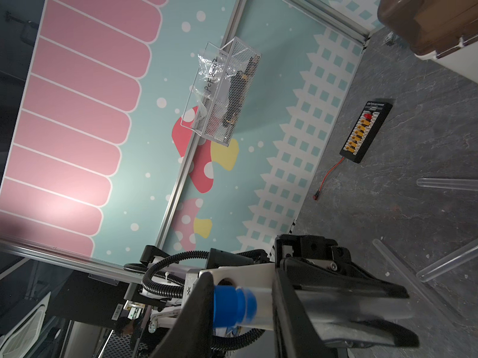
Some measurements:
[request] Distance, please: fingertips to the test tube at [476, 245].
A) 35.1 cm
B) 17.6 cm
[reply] A
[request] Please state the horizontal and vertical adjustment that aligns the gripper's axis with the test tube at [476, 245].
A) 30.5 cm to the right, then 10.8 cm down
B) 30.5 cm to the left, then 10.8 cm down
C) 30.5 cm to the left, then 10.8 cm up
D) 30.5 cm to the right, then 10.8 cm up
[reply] A
